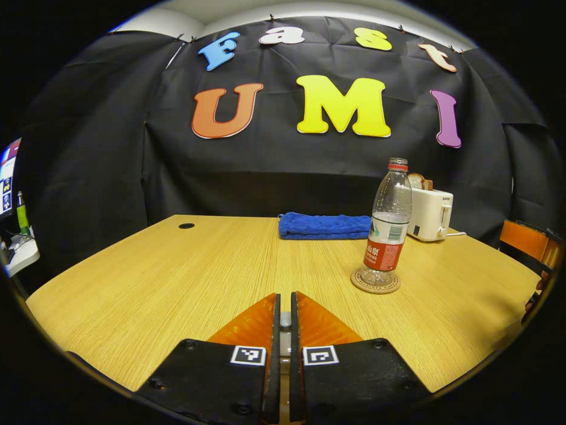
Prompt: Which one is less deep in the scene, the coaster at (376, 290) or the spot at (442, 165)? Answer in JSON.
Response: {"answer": "coaster at (376, 290)"}

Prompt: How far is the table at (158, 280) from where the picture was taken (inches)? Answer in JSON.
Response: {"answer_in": 10.2}

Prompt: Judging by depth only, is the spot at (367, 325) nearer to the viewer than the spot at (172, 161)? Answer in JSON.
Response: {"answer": true}

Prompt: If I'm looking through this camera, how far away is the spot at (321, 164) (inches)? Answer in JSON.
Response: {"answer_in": 24.9}

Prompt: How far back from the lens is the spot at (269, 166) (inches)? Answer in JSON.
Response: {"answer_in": 25.8}

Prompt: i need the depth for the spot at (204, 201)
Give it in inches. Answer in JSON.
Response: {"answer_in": 28.5}

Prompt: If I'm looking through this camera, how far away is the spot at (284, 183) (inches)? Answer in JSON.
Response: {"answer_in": 26.0}

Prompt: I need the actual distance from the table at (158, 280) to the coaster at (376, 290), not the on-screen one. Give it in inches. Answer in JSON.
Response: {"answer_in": 14.1}

